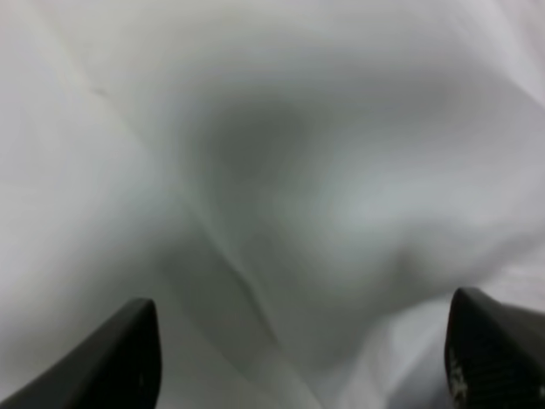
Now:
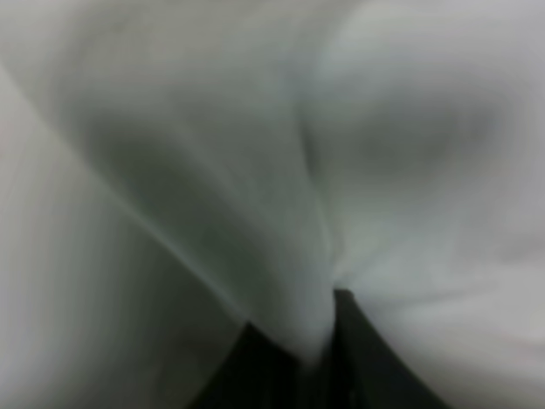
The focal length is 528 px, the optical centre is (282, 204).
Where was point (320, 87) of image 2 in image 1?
out of view
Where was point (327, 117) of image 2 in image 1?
out of view
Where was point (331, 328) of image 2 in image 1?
on the gripper
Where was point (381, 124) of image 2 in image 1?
out of view
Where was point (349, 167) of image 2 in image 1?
out of view
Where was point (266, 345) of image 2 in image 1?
on the gripper
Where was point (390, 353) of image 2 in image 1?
on the gripper
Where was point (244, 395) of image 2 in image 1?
on the gripper
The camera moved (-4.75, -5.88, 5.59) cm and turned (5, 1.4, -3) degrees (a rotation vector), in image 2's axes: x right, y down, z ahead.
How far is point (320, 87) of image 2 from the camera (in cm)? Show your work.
Same point in image 1: out of view, so can't triangulate
Depth by eye ≈ 14.5 cm
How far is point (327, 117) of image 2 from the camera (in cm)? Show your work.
Same point in image 1: out of view, so can't triangulate
Depth by eye ≈ 14.6 cm
